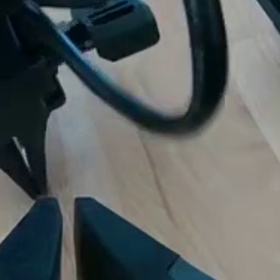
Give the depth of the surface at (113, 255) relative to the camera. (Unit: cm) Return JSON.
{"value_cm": 7.8}
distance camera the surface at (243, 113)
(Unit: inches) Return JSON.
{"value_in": 12.8}
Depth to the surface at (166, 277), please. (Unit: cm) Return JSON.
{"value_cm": 7.1}
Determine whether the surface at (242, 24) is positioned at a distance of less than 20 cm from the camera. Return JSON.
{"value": false}
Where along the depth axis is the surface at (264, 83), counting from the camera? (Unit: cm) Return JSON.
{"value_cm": 33.6}
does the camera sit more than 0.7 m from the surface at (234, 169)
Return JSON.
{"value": false}
